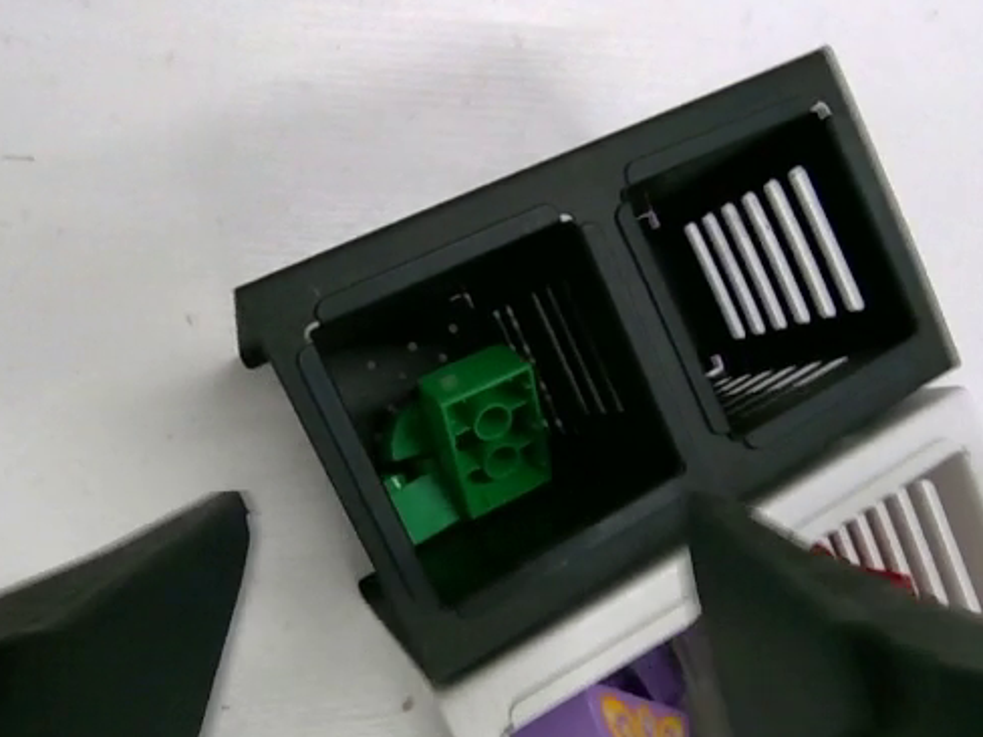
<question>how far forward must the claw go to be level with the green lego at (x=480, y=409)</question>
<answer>about 7.6 cm</answer>
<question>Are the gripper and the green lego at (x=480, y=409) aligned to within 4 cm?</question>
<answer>no</answer>
